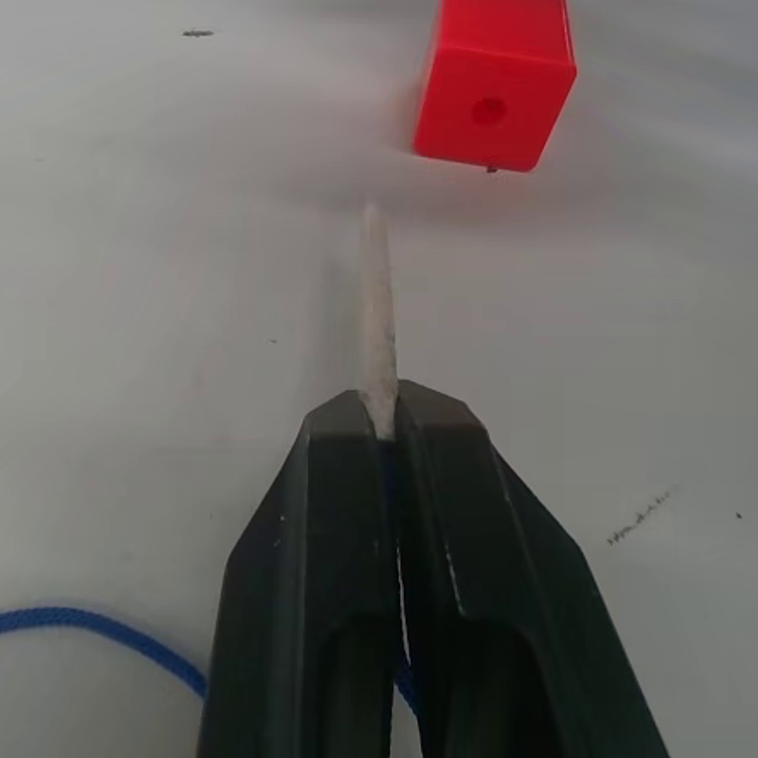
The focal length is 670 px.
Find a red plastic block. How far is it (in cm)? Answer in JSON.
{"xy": [502, 65], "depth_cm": 14.0}
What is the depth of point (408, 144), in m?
0.168
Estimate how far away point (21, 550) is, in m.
0.112
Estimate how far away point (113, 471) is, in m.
0.119
